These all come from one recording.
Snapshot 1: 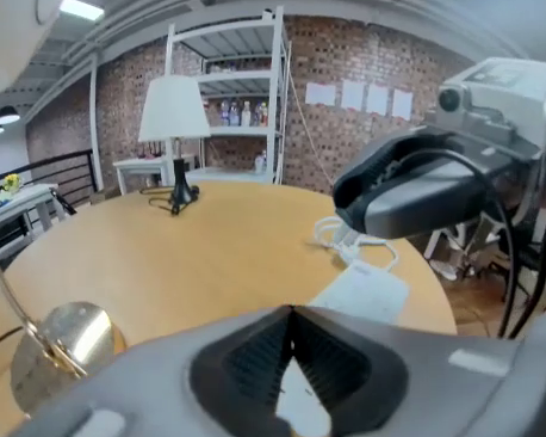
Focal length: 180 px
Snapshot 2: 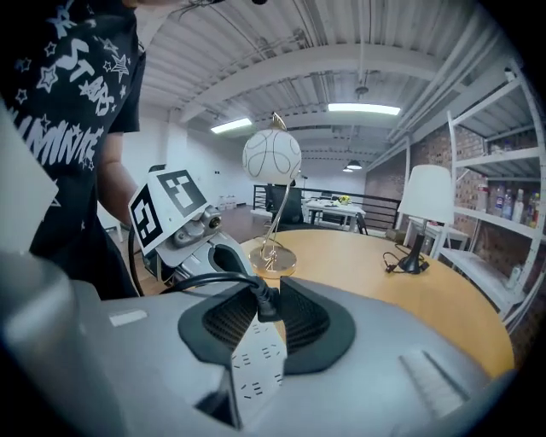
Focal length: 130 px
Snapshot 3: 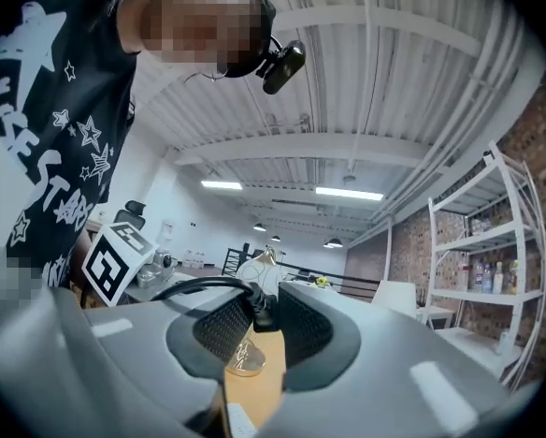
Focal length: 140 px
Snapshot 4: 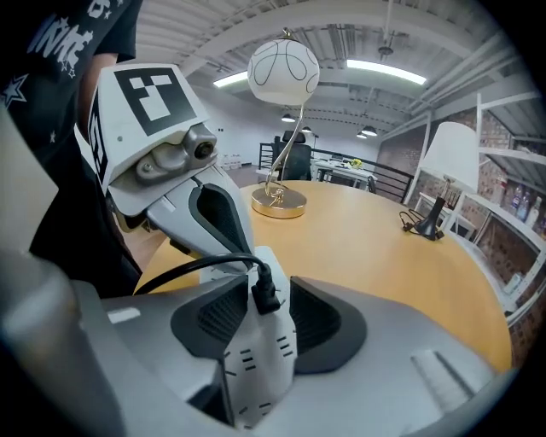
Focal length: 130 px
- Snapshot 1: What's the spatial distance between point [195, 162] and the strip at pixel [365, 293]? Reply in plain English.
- I get 2.20 m.
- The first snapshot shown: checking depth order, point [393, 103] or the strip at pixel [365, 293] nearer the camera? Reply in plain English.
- Looks like the strip at pixel [365, 293].
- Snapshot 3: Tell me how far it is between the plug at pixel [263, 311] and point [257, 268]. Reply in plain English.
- approx 0.24 m
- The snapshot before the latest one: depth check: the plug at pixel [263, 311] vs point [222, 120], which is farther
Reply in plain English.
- Probably point [222, 120].
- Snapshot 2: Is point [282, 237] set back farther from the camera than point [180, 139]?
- no
